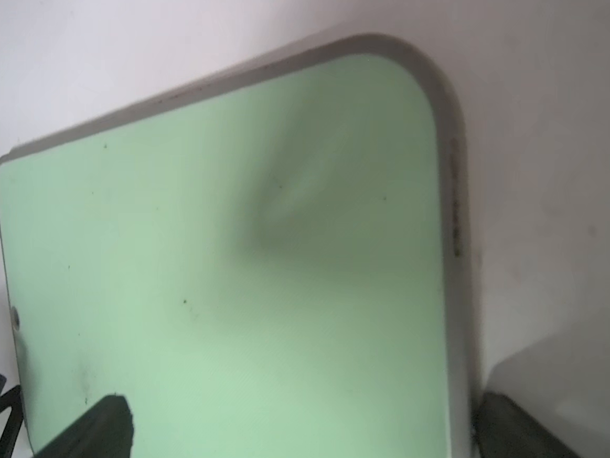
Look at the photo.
| the spot at pixel <533, 431> or the spot at pixel <412, 283> in front | the spot at pixel <533, 431> |
| the spot at pixel <314, 27> camera distance | 11.0 centimeters |
| the spot at pixel <54, 361> observed depth | 24.2 centimeters |
| the spot at pixel <438, 405> z distance from camera | 10.6 centimeters |
| the spot at pixel <456, 267> camera distance | 9.9 centimeters |
| range the spot at pixel <456, 267> to the spot at pixel <412, 283> | 1.3 centimeters |
